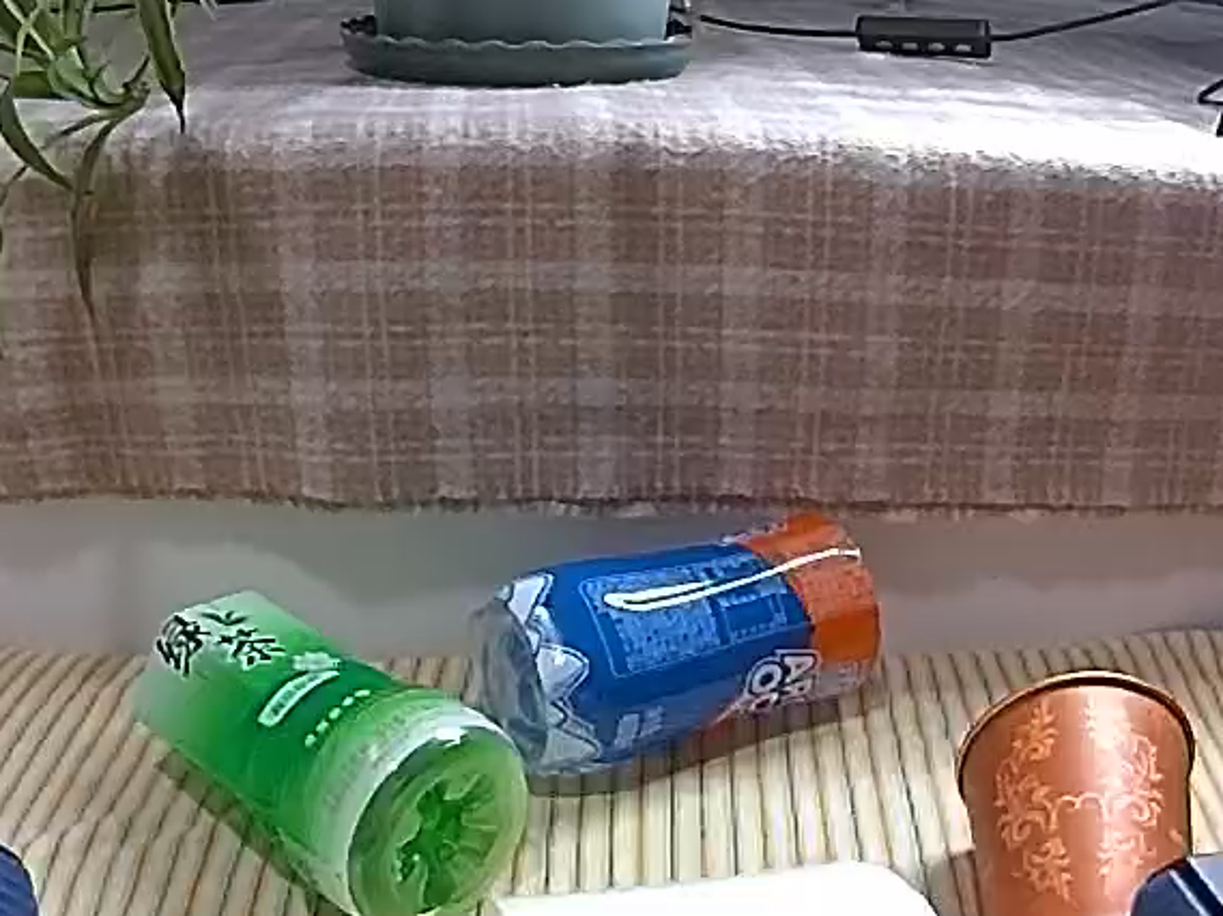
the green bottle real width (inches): 2.3
